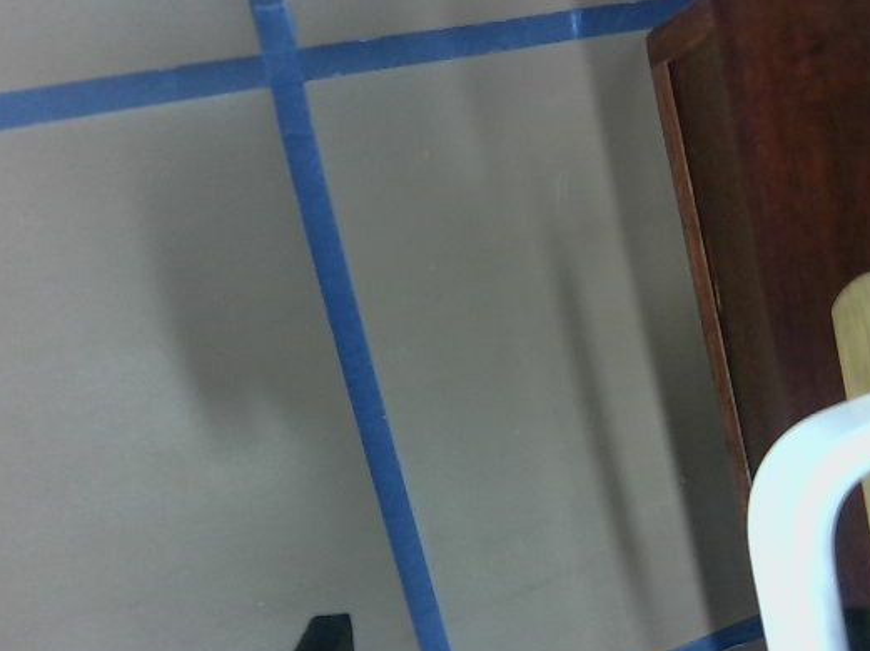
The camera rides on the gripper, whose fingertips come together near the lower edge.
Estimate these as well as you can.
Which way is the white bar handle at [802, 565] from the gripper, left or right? right
